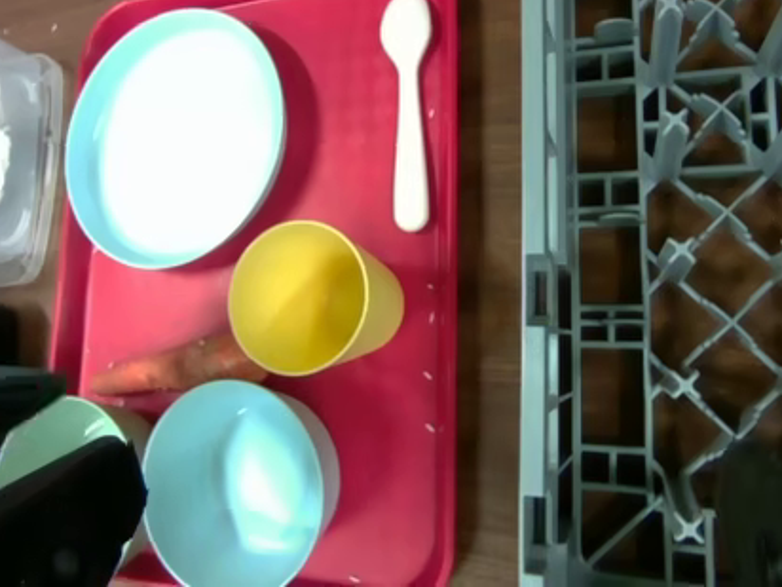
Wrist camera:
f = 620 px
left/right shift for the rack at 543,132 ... right by 49 millimetres
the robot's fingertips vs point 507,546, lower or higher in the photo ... higher
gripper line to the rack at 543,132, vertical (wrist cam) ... up by 6 millimetres
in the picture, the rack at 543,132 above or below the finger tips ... above
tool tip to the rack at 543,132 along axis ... 182 millimetres
